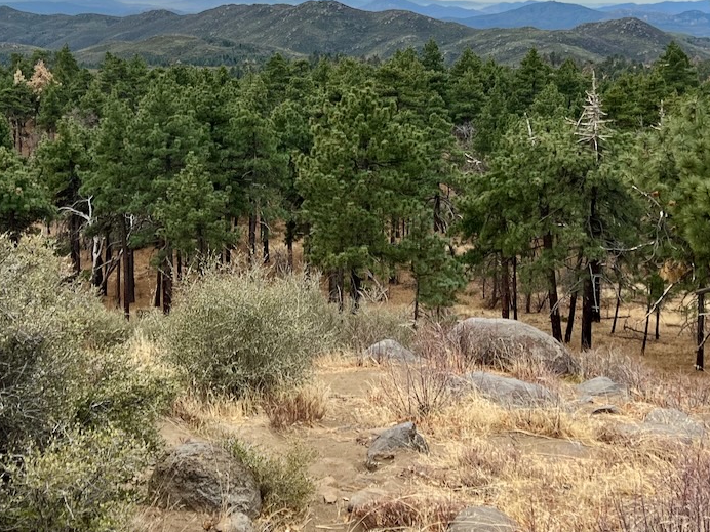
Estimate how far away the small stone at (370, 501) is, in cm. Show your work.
Edge pixels: (347, 511), (387, 490)
Real span: about 33.1 cm
Span in pixels = sqrt((387 - 347)^2 + (511 - 490)^2) = 45 px
Focal length: about 730 px
Depth = focal length * real span / span in pixels = 730 * 33.1 / 45 = 537.0 cm
